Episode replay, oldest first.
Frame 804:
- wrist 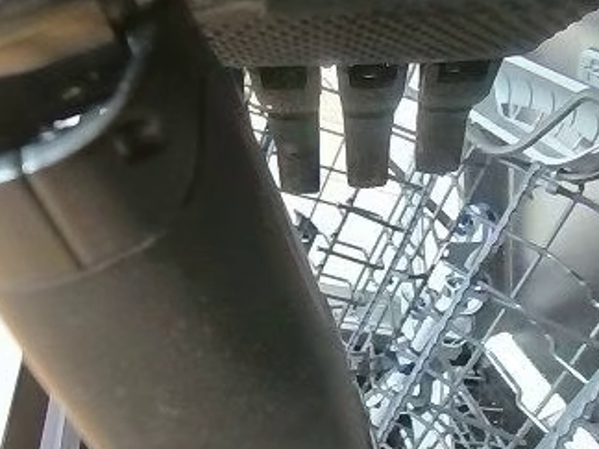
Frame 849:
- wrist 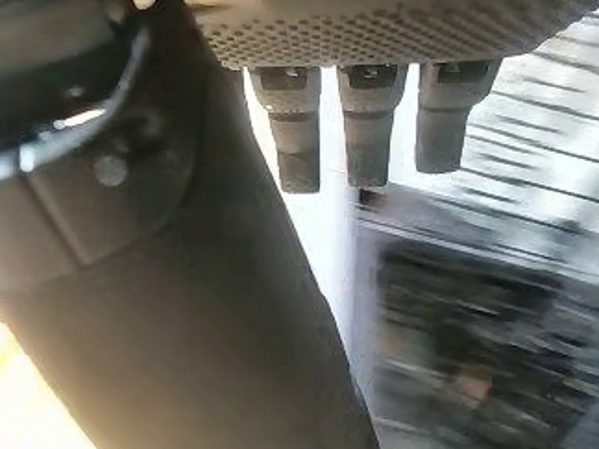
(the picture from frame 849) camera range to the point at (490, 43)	7.9 centimetres
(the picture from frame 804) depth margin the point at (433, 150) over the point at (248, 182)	9.5 centimetres
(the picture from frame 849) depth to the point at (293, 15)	6.9 centimetres
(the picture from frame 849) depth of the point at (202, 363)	6.1 centimetres
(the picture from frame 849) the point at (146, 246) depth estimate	5.5 centimetres
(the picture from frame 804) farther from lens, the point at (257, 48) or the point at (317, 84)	The point at (317, 84)
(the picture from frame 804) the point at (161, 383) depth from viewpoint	6.0 centimetres
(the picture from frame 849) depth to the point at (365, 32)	7.5 centimetres
